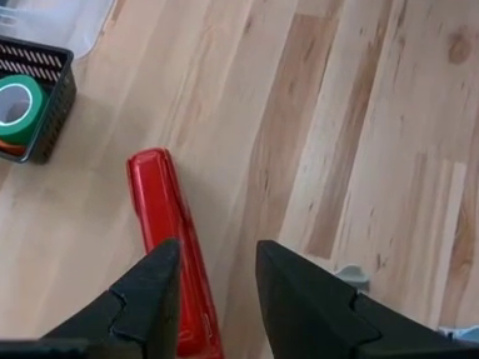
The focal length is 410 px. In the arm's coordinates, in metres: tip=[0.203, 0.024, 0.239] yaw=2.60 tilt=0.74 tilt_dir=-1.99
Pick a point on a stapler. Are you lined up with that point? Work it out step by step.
Stapler: pixel (161, 205)
Spot straight below the gripper: (227, 326)
Offset right in the image ≈ -0.046 m
Offset up in the image ≈ 0.087 m
Image right, in the arm's axes = (cos(yaw), sin(yaw)) = (cos(2.60), sin(2.60)) = (-0.857, 0.516)
Image up, in the arm's axes = (-sin(yaw), cos(yaw)) = (-0.516, -0.857)
Move = offset right * image right + offset up * image up = -0.046 * (-0.857, 0.516) + 0.087 * (-0.516, -0.857) = (-0.005, -0.098) m
Goal = tip + move = (0.203, 0.024) + (-0.005, -0.098) = (0.198, -0.074) m
Distance to move = sqrt((-0.005)^2 + (-0.098)^2) = 0.098 m
Lined up (within 0.02 m)? 0.098 >= 0.02, so no
